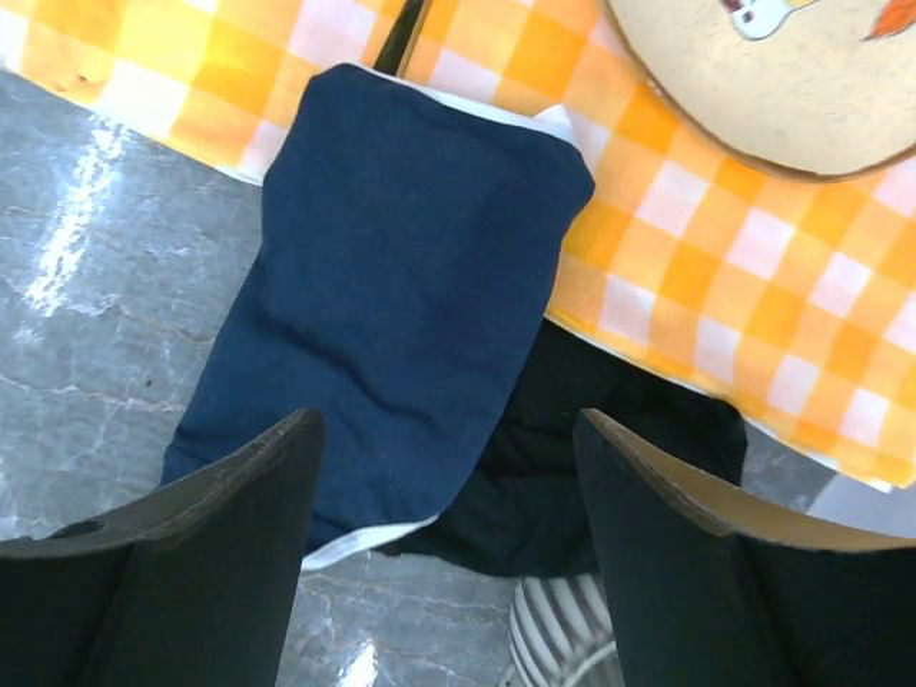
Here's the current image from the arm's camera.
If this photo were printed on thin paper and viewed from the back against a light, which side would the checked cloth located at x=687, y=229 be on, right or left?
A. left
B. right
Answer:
A.
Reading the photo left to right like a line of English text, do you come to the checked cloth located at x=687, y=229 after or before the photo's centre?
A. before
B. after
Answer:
B.
